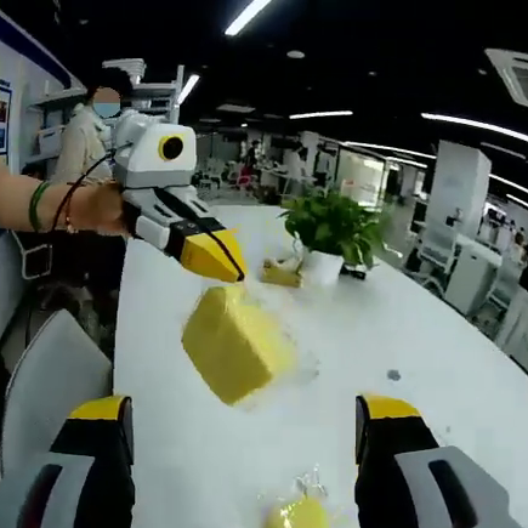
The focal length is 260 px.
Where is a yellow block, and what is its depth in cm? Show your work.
Pixel: (231, 345)
Edges: (201, 296), (266, 385)
Size in the image = sqrt((266 - 201)^2 + (385 - 296)^2) = 110 px
Real size ≈ 8.7 cm
Depth = focal length * real size / size in the image = 260 * 8.7 / 110 = 20.6 cm
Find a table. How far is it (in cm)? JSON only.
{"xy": [424, 364], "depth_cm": 54.0}
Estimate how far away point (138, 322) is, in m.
0.614
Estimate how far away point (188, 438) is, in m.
0.363
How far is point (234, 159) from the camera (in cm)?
576.2
